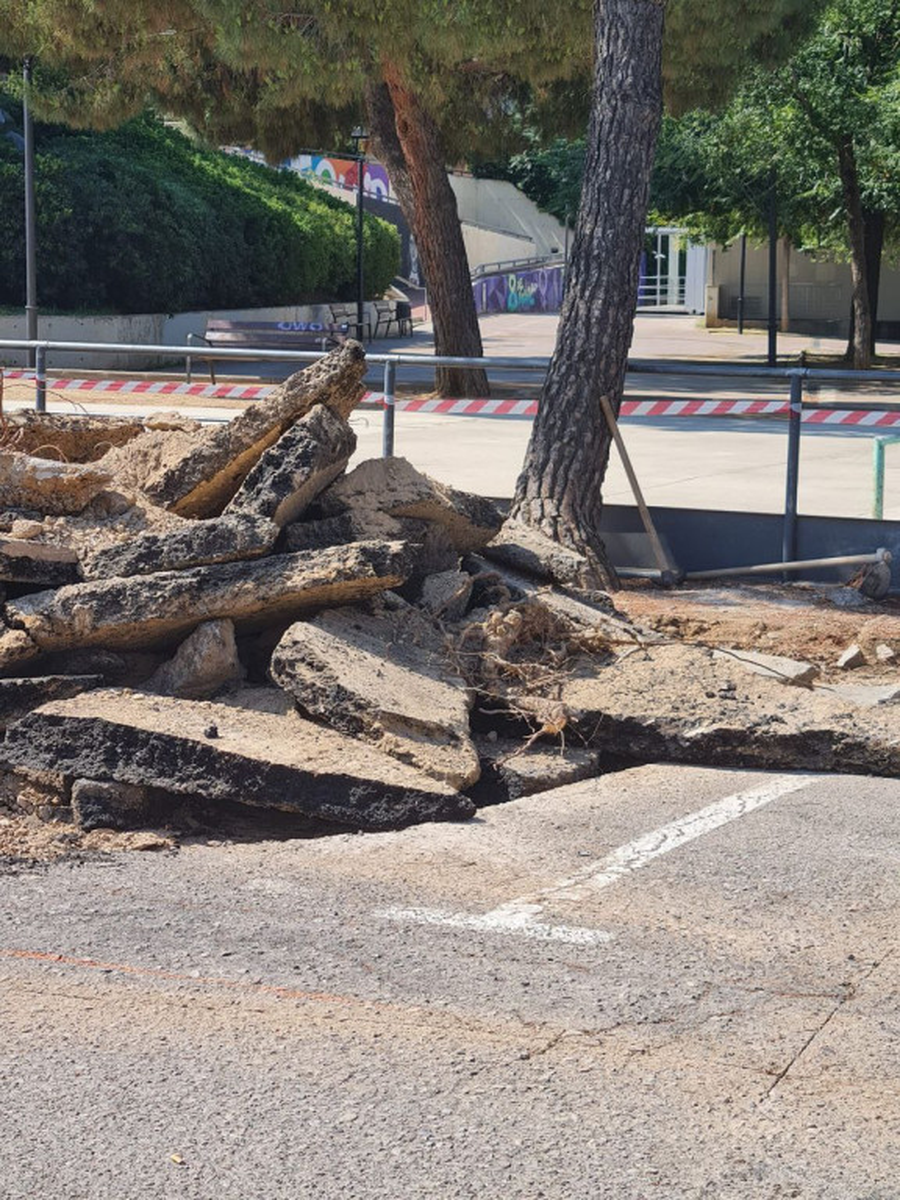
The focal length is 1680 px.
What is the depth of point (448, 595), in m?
7.95
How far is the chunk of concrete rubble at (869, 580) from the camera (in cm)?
1062.5
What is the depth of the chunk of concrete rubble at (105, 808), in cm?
617.2
